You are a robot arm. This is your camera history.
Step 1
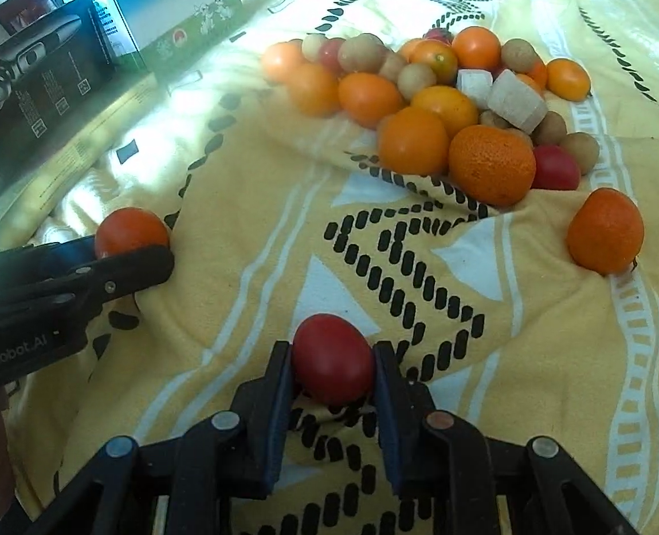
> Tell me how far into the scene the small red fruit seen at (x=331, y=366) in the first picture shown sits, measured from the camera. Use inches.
3.9 inches
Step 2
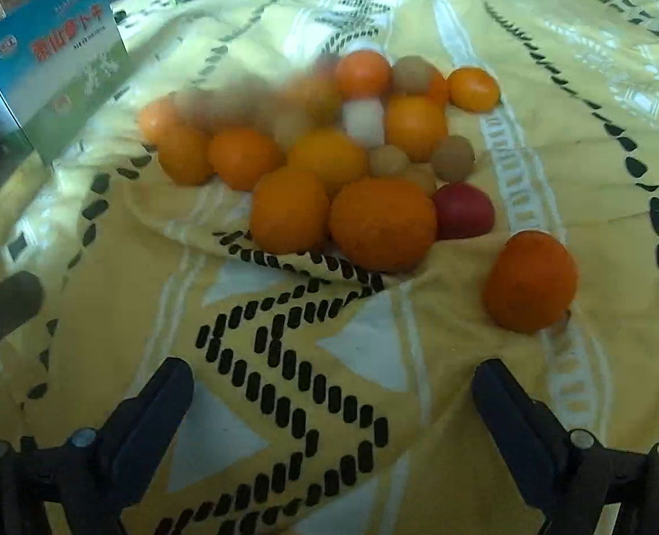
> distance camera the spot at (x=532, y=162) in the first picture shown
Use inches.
5.2 inches
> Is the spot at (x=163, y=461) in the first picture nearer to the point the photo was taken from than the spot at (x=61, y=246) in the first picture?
yes
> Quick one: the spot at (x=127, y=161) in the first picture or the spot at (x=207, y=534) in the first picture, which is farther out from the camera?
the spot at (x=127, y=161) in the first picture
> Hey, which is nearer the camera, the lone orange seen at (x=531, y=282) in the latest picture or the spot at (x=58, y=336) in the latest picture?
the lone orange seen at (x=531, y=282) in the latest picture
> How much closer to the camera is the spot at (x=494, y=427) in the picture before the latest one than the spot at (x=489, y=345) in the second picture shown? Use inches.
1.0 inches
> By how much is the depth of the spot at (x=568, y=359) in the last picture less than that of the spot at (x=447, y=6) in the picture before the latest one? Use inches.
6.5 inches
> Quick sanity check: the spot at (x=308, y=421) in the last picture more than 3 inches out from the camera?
yes
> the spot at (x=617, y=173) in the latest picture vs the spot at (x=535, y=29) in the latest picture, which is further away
the spot at (x=535, y=29) in the latest picture
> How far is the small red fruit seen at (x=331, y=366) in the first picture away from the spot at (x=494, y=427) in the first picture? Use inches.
2.1 inches
